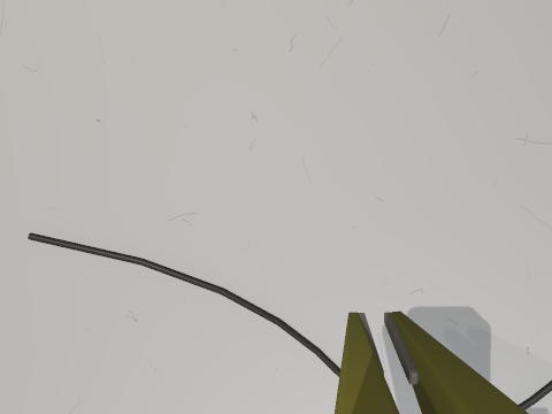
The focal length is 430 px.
How far off is the spot at 182,158 from whoever took this picture? Answer in mm. Reply in plain English.

The spot at 182,158 is at a depth of 240 millimetres.

Tell me the distance from the viewpoint to the spot at 405,112. Answer in mm. Reply in plain English.

In camera coordinates, the spot at 405,112 has a depth of 225 millimetres.

How far is the spot at 171,142 from the spot at 442,28? Answer in mm. Reply in plain English.

The 3D distance between the spot at 171,142 and the spot at 442,28 comes to 155 millimetres.

Measure the straight-line distance from the spot at 182,158 to the spot at 405,112. Answer in mm. Reply in plain English.

The vector from the spot at 182,158 to the spot at 405,112 has a length of 123 millimetres.

What distance separates the spot at 442,28 from the camera? Answer in mm. Reply in plain English.

The camera sees the spot at 442,28 at a depth of 217 millimetres.

Camera-to-spot at 225,83 range? Answer in mm. Reply in plain English.

From the viewpoint of this photo, the spot at 225,83 is 232 millimetres away.

Say the depth of the spot at 381,265. Answer in mm. Reply in plain English.

The spot at 381,265 is at a depth of 238 millimetres.

What's the camera's distance to the spot at 16,125? Answer in mm. Reply in plain English.

The spot at 16,125 has a depth from the camera of 247 millimetres.

